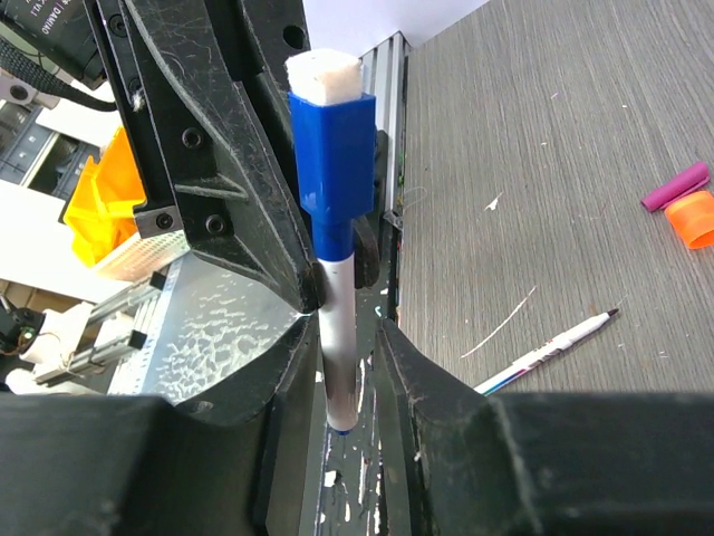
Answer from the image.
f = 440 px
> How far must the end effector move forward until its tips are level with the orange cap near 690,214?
Still 12.1 cm.
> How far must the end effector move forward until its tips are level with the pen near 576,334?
Still 7.4 cm.
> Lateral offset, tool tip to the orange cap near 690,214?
21.5 cm to the right or so.
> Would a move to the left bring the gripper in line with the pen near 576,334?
no
